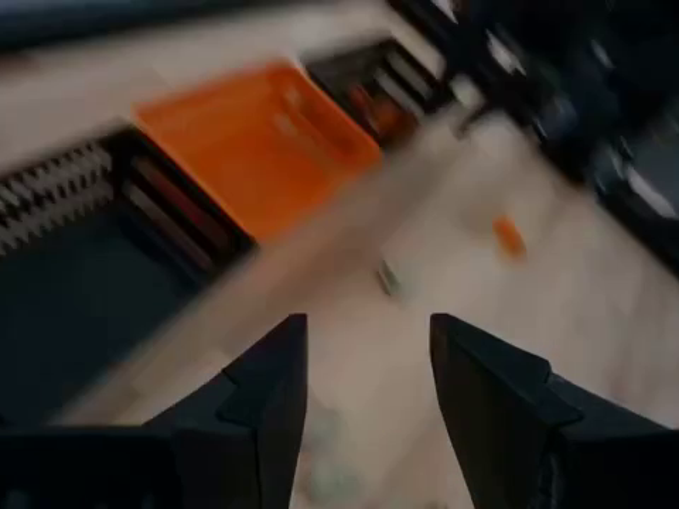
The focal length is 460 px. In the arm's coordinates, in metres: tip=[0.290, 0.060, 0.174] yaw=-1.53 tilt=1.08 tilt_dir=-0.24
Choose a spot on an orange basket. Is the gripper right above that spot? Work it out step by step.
Orange basket: pixel (263, 140)
Spot straight below the gripper: (195, 485)
Offset right in the image ~ 0.003 m
Offset up in the image ~ 0.268 m
Image right, in the arm's axes = (cos(yaw), sin(yaw)) = (cos(-1.53), sin(-1.53)) = (0.041, -0.999)
Image up, in the arm's axes = (-sin(yaw), cos(yaw)) = (0.999, 0.041)
Move = offset right * image right + offset up * image up = 0.003 * (0.041, -0.999) + 0.268 * (0.999, 0.041) = (0.268, 0.008) m
New position = tip + move = (0.290, 0.060) + (0.268, 0.008) = (0.558, 0.068) m
Length of the move = sqrt(0.268**2 + 0.008**2) = 0.268 m
Lined up (within 0.02 m)? 0.268 >= 0.02, so no
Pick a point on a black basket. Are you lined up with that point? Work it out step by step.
Black basket: pixel (40, 267)
Spot straight below the gripper: (195, 485)
Offset right in the image ~ -0.109 m
Offset up in the image ~ 0.103 m
Image right, in the arm's axes = (cos(yaw), sin(yaw)) = (cos(-1.53), sin(-1.53)) = (0.041, -0.999)
Image up, in the arm's axes = (-sin(yaw), cos(yaw)) = (0.999, 0.041)
Move = offset right * image right + offset up * image up = -0.109 * (0.041, -0.999) + 0.103 * (0.999, 0.041) = (0.098, 0.113) m
New position = tip + move = (0.290, 0.060) + (0.098, 0.113) = (0.388, 0.173) m
Length of the move = sqrt(0.098**2 + 0.113**2) = 0.150 m
Lined up (within 0.02 m)? 0.150 >= 0.02, so no
